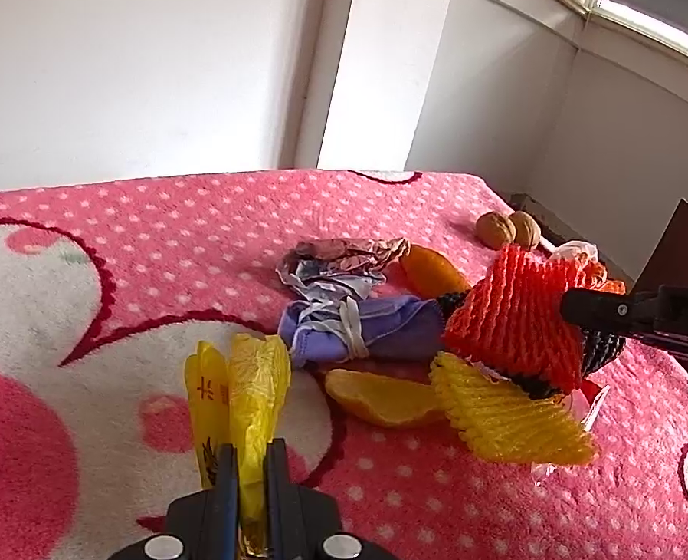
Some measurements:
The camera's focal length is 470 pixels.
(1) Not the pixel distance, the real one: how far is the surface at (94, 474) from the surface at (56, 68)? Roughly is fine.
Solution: 854 millimeters.
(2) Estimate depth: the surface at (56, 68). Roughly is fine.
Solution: 705 millimeters.
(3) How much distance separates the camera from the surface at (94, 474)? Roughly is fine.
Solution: 148 millimeters.
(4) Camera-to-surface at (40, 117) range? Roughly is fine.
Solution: 739 millimeters.
